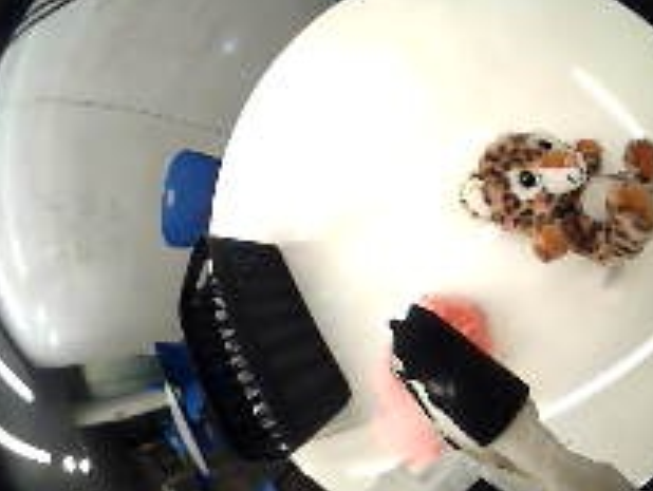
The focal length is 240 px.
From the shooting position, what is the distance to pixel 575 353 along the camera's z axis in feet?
0.428

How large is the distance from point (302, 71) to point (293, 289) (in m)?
0.456

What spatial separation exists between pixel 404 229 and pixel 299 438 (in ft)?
0.935

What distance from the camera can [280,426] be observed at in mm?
233

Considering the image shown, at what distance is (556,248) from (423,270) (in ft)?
0.510

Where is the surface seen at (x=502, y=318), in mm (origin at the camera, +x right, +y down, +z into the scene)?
(172, 73, 188)

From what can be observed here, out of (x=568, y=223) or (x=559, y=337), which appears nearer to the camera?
(x=568, y=223)

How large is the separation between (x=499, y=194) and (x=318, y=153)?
31.2 cm

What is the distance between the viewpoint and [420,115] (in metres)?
0.267

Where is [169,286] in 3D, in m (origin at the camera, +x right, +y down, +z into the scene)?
(-2.133, 0.507, 2.987)

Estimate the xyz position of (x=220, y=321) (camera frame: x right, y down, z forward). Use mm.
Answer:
(-273, 184, 578)

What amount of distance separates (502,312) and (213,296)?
1.914ft

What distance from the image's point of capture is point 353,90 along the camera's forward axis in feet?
1.158

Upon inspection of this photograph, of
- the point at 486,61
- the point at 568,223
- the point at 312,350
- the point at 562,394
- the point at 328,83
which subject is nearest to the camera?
the point at 568,223

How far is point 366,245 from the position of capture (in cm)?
31.7

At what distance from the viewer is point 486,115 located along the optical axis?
0.206 meters

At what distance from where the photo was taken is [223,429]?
39.6cm

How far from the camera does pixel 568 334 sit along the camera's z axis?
0.453 ft

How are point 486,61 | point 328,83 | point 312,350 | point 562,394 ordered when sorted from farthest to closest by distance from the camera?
point 328,83 > point 312,350 > point 486,61 > point 562,394

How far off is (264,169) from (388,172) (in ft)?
1.057

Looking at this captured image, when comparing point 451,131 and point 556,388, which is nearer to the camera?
point 556,388

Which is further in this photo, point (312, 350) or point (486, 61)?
point (312, 350)

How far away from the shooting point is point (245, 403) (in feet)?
1.550
